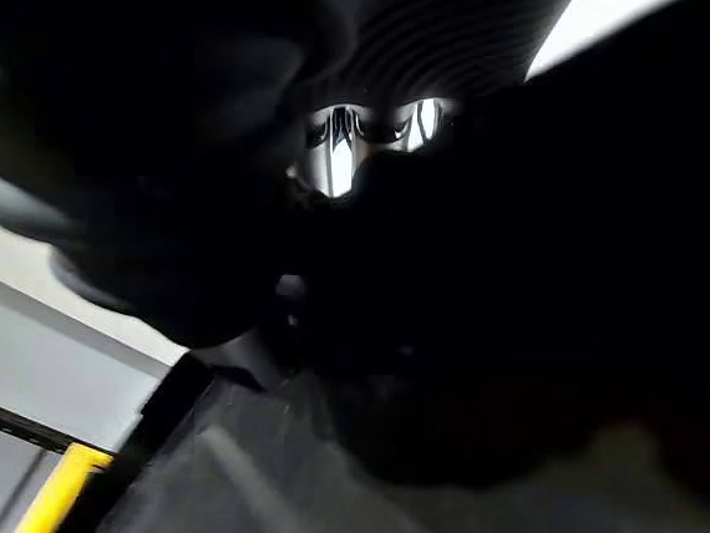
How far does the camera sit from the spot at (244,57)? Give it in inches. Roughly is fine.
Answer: Approximately 2 inches.
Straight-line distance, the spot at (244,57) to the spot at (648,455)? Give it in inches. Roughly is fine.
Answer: Approximately 4 inches.
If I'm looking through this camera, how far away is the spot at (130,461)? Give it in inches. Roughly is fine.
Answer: Approximately 4 inches.
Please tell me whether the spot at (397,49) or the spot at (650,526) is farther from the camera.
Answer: The spot at (650,526).
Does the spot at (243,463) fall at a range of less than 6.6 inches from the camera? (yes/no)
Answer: Yes.
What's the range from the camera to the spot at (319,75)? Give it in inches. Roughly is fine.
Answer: Approximately 3 inches.
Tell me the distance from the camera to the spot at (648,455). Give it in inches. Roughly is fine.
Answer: Approximately 3 inches.
